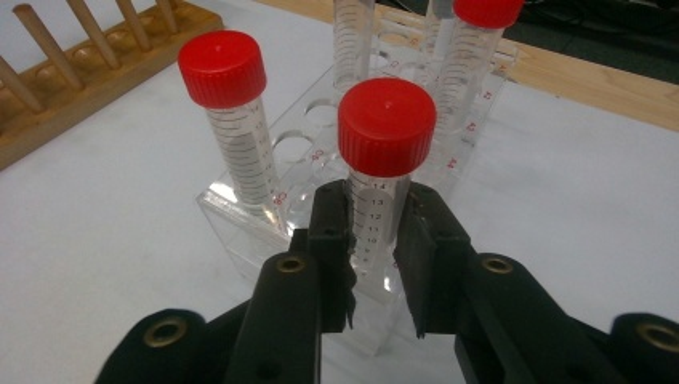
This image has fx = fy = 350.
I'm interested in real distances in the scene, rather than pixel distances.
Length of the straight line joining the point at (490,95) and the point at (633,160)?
144 millimetres.

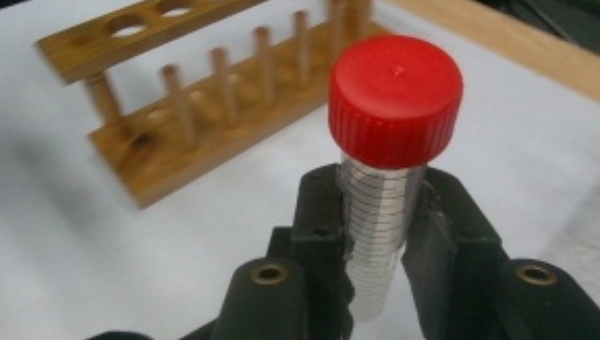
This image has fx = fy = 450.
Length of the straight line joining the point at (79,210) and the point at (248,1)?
162 millimetres.

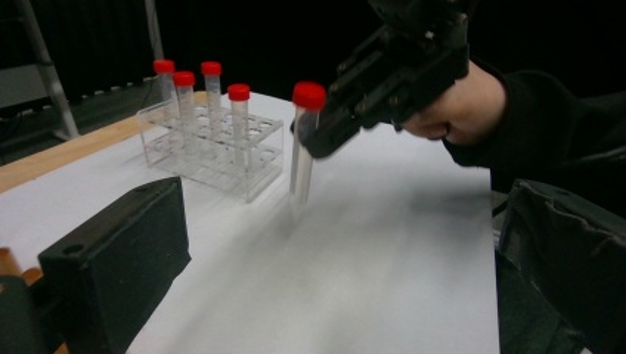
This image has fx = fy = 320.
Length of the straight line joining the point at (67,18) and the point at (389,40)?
2317 millimetres.

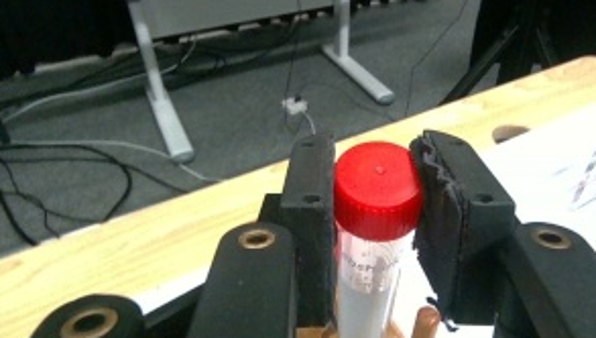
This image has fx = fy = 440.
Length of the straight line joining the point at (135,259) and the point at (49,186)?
1162 millimetres.

